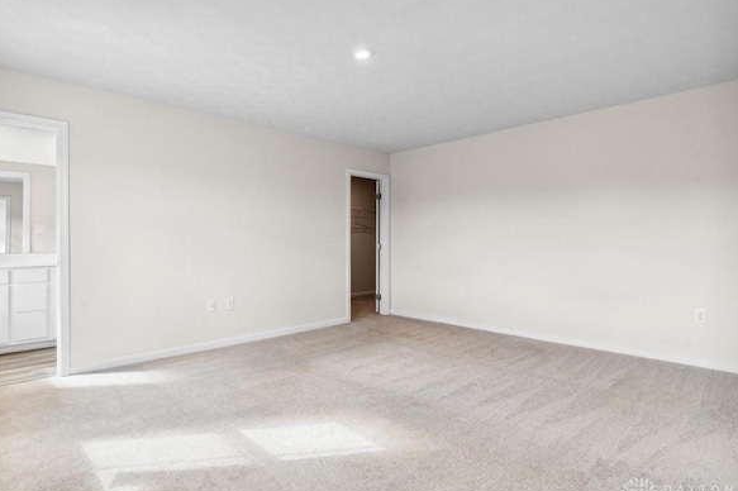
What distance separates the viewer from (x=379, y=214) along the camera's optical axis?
617 centimetres

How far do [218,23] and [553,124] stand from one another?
3.63 meters

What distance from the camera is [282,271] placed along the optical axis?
4.75 m

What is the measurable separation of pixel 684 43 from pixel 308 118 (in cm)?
318

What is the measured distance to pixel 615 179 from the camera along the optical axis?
4051 mm

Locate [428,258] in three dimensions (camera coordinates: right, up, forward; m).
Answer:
(0.84, -0.19, 5.66)

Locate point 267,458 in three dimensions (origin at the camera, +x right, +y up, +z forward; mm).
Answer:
(-533, -1118, 2062)

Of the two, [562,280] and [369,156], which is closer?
[562,280]

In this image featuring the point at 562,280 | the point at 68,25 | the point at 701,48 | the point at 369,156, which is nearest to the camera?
the point at 68,25

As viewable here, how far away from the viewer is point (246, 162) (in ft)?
14.4

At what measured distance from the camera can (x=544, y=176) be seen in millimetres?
4541

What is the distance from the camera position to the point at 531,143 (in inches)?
182

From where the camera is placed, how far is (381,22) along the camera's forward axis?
2.37 meters

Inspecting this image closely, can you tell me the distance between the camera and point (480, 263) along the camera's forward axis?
5.11 meters

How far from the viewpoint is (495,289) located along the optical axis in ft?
16.3

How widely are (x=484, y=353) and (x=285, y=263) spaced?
246cm

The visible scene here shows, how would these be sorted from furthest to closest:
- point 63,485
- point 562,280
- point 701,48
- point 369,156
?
point 369,156
point 562,280
point 701,48
point 63,485

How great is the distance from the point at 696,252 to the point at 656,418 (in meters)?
1.83

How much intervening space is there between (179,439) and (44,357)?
2.69 m

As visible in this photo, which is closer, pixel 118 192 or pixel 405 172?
pixel 118 192

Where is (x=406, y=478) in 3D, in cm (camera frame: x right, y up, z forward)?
(18, -112, 191)

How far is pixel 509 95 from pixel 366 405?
295 centimetres
